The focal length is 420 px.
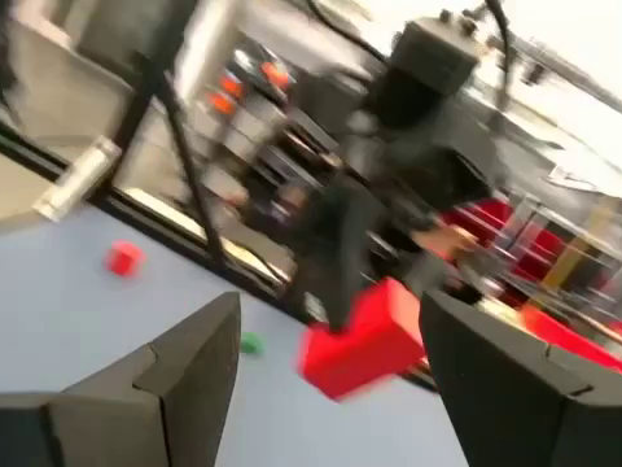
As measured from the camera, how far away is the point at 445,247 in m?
2.640

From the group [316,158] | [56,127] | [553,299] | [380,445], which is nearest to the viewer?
[316,158]

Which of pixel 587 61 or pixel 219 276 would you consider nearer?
pixel 219 276

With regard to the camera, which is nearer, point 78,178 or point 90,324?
point 90,324

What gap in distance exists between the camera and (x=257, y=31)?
4.154m

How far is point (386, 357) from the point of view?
0.195 metres

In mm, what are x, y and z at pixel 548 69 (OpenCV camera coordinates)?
(2164, -1497, 3903)

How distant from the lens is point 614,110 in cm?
388.2

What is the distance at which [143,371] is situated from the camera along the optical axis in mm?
62

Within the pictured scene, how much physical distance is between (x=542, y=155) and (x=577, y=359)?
462.4 centimetres

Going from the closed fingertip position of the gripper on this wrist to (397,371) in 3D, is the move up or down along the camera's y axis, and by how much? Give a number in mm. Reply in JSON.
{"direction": "down", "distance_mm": 46}

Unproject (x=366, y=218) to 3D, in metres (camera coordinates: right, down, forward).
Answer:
(0.032, -0.009, 0.250)

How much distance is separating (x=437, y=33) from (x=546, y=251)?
404.6 cm

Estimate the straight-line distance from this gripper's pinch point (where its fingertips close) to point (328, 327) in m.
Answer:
0.106

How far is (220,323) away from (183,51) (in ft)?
1.937

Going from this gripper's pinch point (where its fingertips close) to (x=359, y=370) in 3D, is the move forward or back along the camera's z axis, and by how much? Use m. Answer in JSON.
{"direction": "forward", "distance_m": 0.092}

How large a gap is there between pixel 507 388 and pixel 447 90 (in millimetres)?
237

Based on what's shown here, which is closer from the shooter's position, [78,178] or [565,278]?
[78,178]

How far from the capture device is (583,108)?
3.948 meters

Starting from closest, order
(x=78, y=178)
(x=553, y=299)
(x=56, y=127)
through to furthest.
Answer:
(x=78, y=178) → (x=56, y=127) → (x=553, y=299)

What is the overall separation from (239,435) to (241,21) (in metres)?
4.490

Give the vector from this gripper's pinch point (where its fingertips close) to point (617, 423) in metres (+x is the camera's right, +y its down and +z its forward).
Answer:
(0.032, 0.004, -0.058)

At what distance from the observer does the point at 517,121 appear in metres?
4.107

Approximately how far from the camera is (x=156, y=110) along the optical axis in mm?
604

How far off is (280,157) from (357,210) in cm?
5.7

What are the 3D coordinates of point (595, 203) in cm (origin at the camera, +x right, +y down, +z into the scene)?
(264.8, -28.4, 400.9)

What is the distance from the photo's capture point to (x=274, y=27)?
161.64 inches
